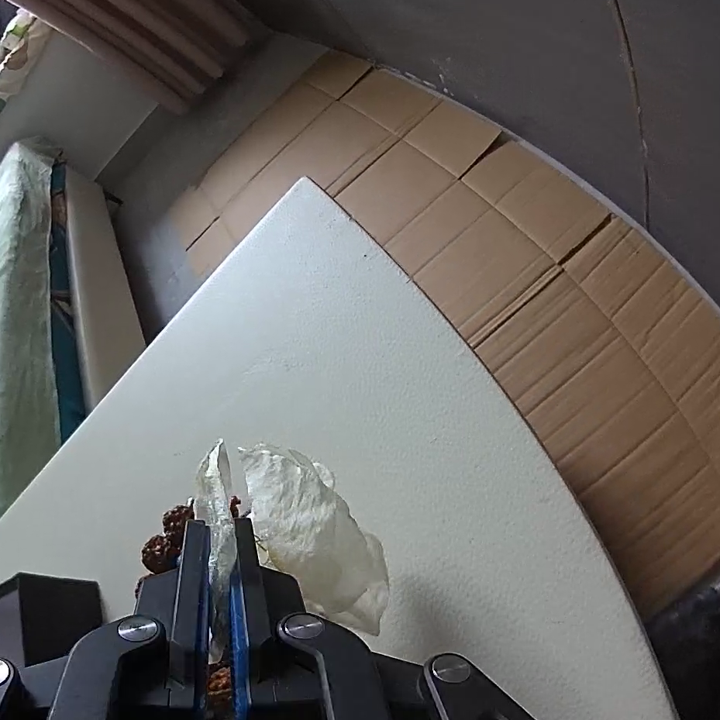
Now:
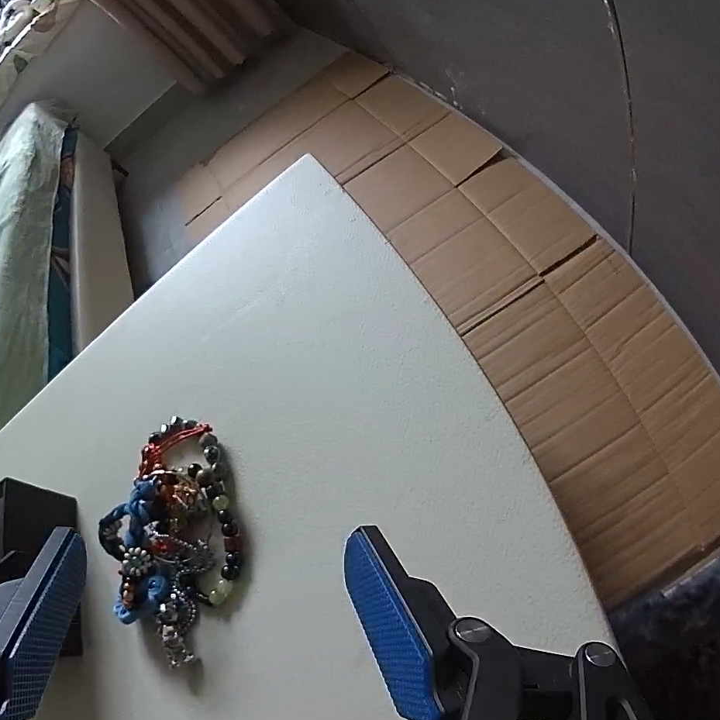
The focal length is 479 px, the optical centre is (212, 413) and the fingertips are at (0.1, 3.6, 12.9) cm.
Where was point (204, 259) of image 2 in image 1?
[206, 304]
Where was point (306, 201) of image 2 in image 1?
[304, 230]
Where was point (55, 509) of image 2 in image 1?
[75, 595]
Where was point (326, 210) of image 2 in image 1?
[326, 237]
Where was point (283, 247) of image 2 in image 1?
[285, 282]
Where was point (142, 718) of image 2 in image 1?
out of view
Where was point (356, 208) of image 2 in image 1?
[355, 228]
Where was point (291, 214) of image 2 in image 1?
[290, 245]
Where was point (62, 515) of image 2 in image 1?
[83, 601]
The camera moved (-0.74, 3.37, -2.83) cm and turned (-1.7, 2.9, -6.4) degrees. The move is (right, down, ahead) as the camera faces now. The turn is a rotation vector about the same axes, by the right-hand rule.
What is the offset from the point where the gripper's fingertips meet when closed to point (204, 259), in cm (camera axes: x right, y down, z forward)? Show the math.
In image 1: (206, 304)
Lens distortion: too large to triangulate
Depth ≈ 32.4 cm
Right of the camera ≈ -0.6 cm
Down from the camera ≈ -10.8 cm
From the fingertips = (right, down, depth) - fingertips = (-0.6, -10.8, 32.4) - (0.1, 3.6, 12.9) = (-0.7, -14.4, 19.5) cm
Is that point where the fingertips would close? no
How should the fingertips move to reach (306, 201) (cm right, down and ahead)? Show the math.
In image 1: (304, 230)
Lens distortion: too large to triangulate
Depth ≈ 27.2 cm
Right of the camera ≈ 5.8 cm
Down from the camera ≈ -13.2 cm
From the fingertips = (right, down, depth) - fingertips = (5.8, -13.2, 27.2) - (0.1, 3.6, 12.9) = (5.7, -16.8, 14.3) cm
Is that point where the fingertips would close? no
